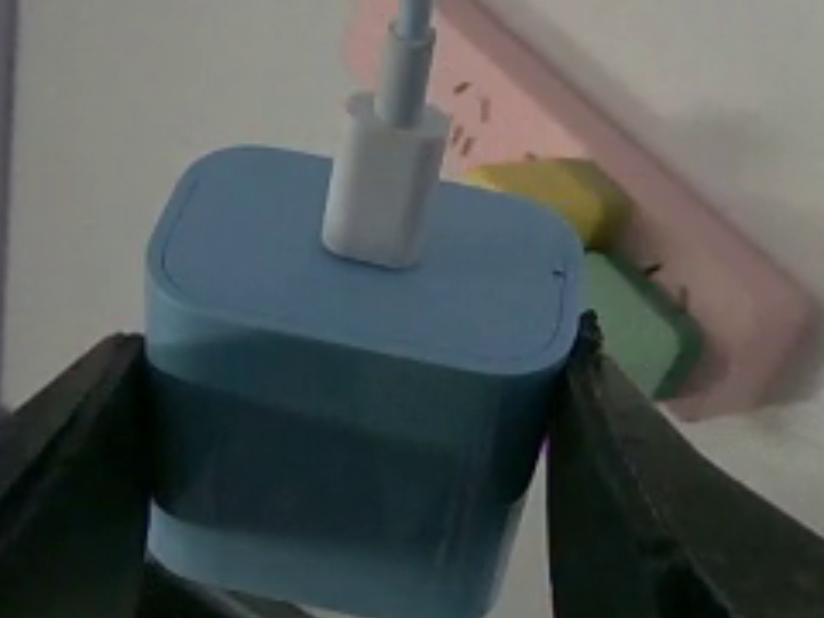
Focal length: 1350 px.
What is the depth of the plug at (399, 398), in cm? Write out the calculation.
True size ~ 3.9 cm
Edge pixels: (148, 343), (541, 429)
Size in the image = sqrt((541 - 148)**2 + (429 - 343)**2) = 402 px
Distance = focal length * true size / size in the image = 1350 * 3.9 / 402 = 13.1 cm
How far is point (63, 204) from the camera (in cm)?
75.1
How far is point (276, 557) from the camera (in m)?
0.145
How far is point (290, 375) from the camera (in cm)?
13.0
